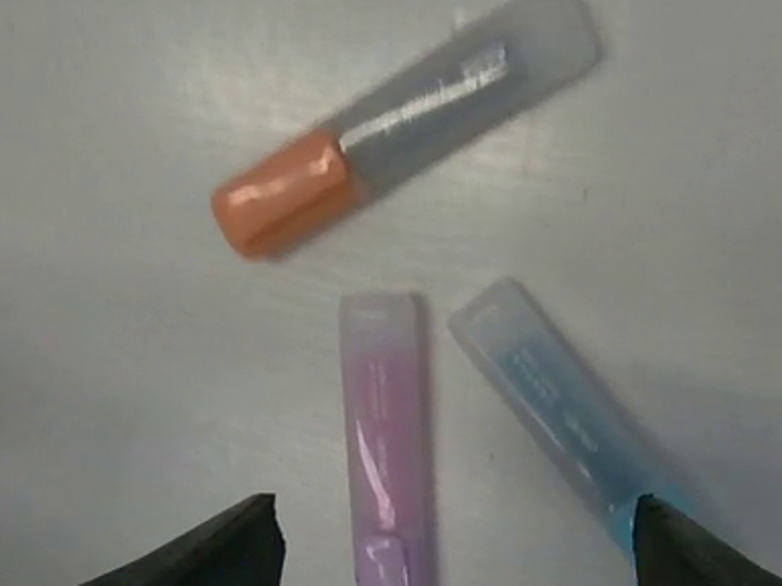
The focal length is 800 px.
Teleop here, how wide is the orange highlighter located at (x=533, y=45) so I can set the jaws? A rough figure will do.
24 millimeters
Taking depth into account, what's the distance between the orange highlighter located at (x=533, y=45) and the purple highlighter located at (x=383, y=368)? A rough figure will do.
100 millimeters
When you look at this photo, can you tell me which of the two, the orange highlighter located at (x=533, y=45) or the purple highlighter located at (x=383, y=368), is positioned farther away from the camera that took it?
the purple highlighter
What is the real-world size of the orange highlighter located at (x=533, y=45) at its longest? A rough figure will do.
117 millimeters
